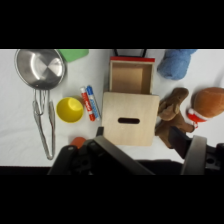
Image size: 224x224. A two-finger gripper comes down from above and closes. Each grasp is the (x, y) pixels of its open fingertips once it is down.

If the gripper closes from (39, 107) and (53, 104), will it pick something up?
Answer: No

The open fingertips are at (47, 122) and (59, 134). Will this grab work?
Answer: No

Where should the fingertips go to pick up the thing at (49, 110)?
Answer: [[49, 123], [57, 123]]

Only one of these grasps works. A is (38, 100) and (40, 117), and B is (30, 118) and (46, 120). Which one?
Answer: B

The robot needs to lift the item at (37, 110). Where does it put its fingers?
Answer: [[35, 124], [44, 125]]

